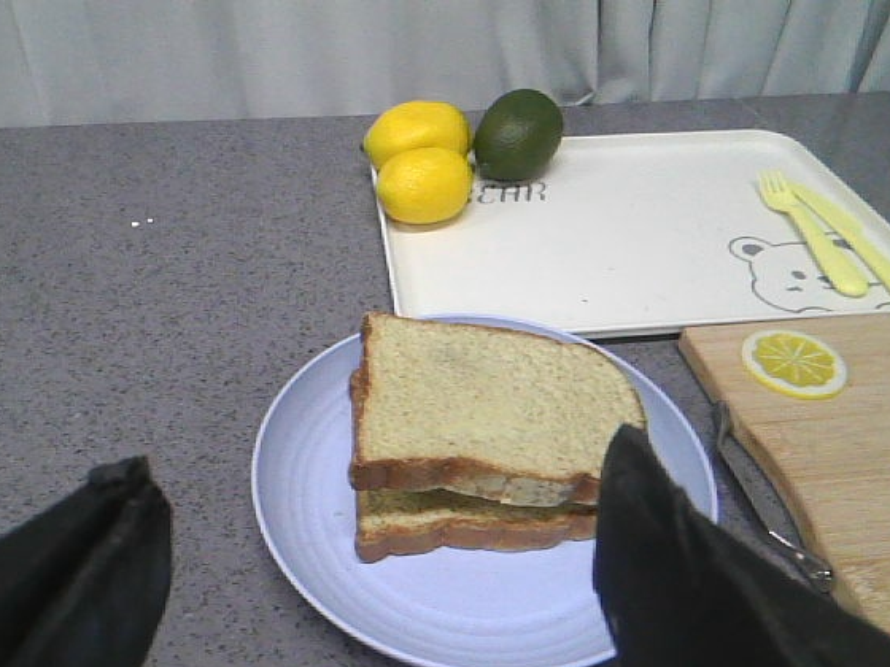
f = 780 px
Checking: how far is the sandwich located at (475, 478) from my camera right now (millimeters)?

approx. 346 mm

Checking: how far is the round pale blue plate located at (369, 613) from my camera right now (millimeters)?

approx. 342 mm

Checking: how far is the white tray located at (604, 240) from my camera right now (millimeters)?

approx. 588 mm

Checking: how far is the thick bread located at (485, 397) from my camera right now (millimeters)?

approx. 379 mm

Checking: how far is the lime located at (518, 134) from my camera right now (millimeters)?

approx. 613 mm

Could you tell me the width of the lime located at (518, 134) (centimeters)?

approx. 6.8 cm

